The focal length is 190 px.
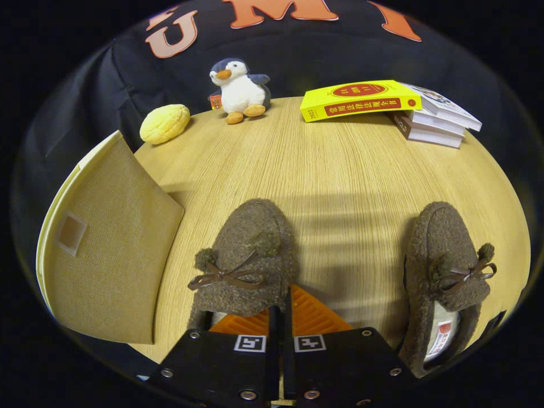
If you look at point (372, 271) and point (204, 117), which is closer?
point (372, 271)

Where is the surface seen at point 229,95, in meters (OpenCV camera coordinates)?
(-0.112, -0.322, 0.394)

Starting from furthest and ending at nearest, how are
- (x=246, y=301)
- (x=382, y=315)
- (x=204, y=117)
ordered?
1. (x=204, y=117)
2. (x=382, y=315)
3. (x=246, y=301)

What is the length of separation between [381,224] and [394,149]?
18.4cm

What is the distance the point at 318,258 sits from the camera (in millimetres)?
187

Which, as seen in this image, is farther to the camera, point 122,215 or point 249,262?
point 122,215

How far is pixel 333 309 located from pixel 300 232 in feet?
0.35

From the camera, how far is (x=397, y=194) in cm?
21.3

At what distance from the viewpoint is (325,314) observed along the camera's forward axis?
0.09 m

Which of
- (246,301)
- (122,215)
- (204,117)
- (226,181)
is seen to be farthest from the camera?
(204,117)

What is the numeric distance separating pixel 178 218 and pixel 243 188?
0.11 meters

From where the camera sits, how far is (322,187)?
0.817ft

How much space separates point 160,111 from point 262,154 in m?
0.40

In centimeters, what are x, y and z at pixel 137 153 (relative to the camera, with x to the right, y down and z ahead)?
(-48.6, -21.5, 52.1)

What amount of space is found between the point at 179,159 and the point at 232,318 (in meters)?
0.41

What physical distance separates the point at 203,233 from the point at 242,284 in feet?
0.51

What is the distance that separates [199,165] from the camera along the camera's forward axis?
35.5cm

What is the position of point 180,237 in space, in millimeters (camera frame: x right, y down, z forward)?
(-135, 55, 247)

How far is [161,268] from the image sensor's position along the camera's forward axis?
0.21m

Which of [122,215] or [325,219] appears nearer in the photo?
[122,215]

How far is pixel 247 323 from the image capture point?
84 millimetres

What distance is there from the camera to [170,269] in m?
0.21

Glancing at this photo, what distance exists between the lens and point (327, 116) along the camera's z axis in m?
0.34
